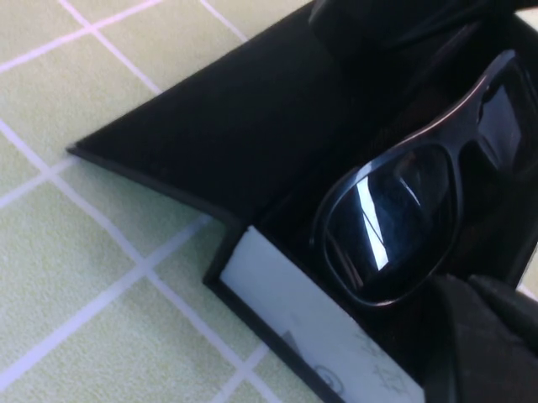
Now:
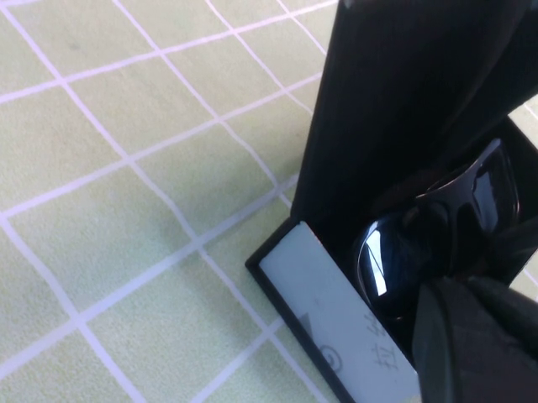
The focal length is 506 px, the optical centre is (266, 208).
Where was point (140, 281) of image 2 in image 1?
[67, 330]
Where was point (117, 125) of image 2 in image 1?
[34, 130]
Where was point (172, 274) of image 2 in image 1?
[111, 314]
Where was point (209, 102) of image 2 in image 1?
[157, 82]
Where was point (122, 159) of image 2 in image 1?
[41, 174]
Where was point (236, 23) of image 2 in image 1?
out of view
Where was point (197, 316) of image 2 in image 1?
[146, 365]
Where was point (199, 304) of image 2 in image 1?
[149, 347]
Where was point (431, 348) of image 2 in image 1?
on the gripper
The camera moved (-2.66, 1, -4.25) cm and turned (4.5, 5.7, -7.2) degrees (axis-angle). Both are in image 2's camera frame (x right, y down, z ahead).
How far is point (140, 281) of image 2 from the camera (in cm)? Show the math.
Same point in image 1: (67, 330)
Lens distortion: small
With the camera's turn undone = (67, 330) rotated by (-4.5, -5.7, 7.2) degrees = (-16, 349)
Disparity in x = -16 - 140 = -156 px
Pixels from centre = -16 - 266 = -282 px
Depth = (focal length * move right - pixels from centre * move ahead) / disparity = (506 * (-2.66) - (-282) * (-4.25)) / (-156) = (-1345.96 - 1198.5) / (-156) = -2544.46 / (-156) = 16.3 cm
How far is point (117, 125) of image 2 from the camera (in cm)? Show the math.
Same point in image 1: (34, 130)
Lens distortion: small
With the camera's turn undone = (34, 130) rotated by (-4.5, -5.7, 7.2) degrees = (-17, 135)
Disparity in x = -17 - 117 = -134 px
Pixels from centre = -17 - 266 = -283 px
Depth = (focal length * move right - pixels from centre * move ahead) / disparity = (506 * (-2.66) - (-283) * (-4.25)) / (-134) = (-1345.96 - 1202.75) / (-134) = -2548.71 / (-134) = 19.0 cm
